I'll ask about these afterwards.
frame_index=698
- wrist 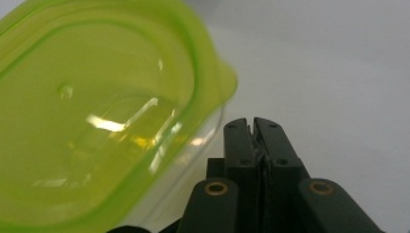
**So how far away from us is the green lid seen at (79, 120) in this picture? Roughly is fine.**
~167 millimetres

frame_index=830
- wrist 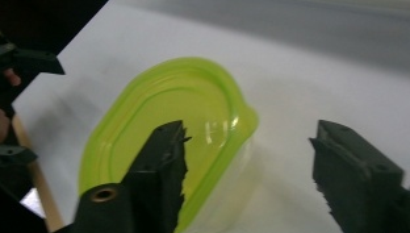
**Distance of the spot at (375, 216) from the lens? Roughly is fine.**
~69 millimetres

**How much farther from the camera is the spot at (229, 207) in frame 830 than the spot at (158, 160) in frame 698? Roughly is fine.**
40 millimetres

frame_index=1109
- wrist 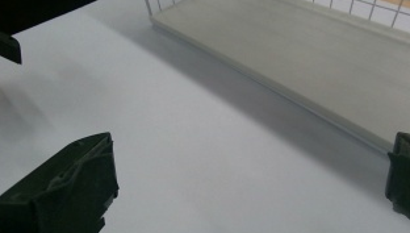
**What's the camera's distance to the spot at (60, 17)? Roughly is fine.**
~462 millimetres

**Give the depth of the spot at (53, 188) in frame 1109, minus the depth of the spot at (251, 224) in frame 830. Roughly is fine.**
-102 millimetres

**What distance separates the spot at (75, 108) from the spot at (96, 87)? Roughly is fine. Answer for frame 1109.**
~34 millimetres

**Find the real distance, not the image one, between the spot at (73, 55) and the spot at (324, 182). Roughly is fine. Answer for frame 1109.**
~338 millimetres

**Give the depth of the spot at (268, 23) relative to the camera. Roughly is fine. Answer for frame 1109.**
~343 millimetres

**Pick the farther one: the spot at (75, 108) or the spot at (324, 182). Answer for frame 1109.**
the spot at (75, 108)

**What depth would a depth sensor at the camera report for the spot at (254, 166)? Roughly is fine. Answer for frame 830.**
~183 millimetres

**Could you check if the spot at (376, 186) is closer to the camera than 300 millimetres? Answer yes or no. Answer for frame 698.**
yes

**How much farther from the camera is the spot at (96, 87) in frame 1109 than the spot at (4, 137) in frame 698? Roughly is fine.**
160 millimetres

